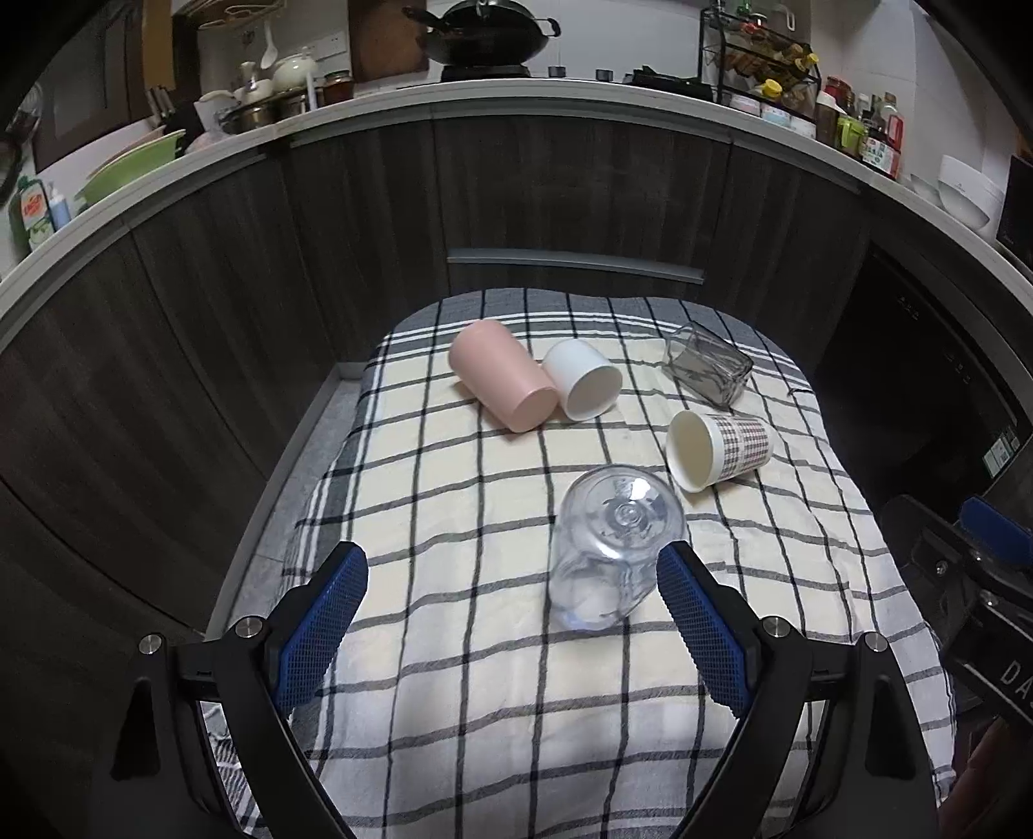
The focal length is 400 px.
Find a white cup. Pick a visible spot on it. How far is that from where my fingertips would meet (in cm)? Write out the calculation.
Where the fingertips would meet: at (511, 540), depth ≈ 13.1 cm
White cup: at (582, 374), depth ≈ 35.7 cm
Ahead = object depth - fingertip depth = 35.7 - 13.1 = 22.6 cm
Right of the fingertips ≈ 6.5 cm
Down from the fingertips ≈ -9.2 cm
Total distance = sqrt(ahead^2 + right^2 + down^2) = sqrt(22.6^2 + 6.5^2 + (-9.2)^2) = 25.3 cm
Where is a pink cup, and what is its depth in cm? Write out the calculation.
Position in the image: (489, 359)
Edges: (462, 329), (544, 420)
Span in the image = sqrt((544 - 462)^2 + (420 - 329)^2) = 122 px
True span ≈ 12.2 cm
Depth = focal length * true span / span in the image = 400 * 12.2 / 122 = 40.0 cm
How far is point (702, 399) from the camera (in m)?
0.425
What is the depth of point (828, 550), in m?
0.282
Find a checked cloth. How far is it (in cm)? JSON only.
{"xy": [457, 715], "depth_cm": 21.8}
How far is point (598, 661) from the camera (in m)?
0.245
